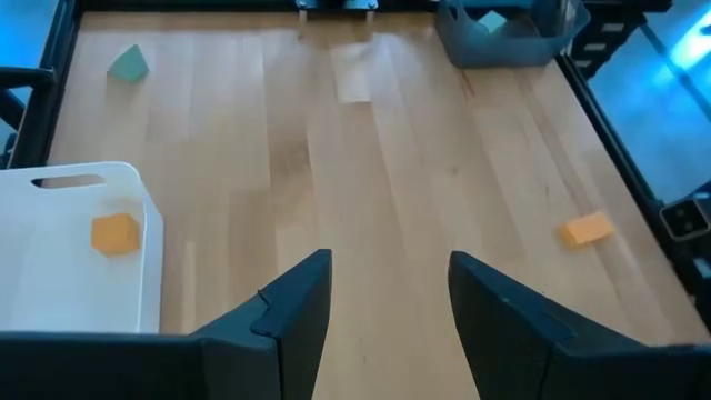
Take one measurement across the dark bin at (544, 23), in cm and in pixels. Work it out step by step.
Real size ≈ 20.7 cm
Edges: (439, 34), (577, 34)
Size in pixels = 577 - 439 = 138 px
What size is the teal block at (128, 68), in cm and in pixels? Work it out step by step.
Real size ≈ 4.4 cm
Edges: (119, 78), (142, 54)
Size in pixels = √((142 - 119)² + (78 - 54)²) = 33 px
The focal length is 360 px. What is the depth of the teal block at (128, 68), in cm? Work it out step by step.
Depth = focal length × real size / size in pixels = 360 × 4.4 / 33 = 48.0 cm
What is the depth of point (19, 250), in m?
0.35
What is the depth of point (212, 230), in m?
0.39
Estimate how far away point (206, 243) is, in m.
0.39
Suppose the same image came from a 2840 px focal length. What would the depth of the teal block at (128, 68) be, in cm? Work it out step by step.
Depth = focal length × real size / size in pixels = 2840 × 4.4 / 33 = 378.7 cm
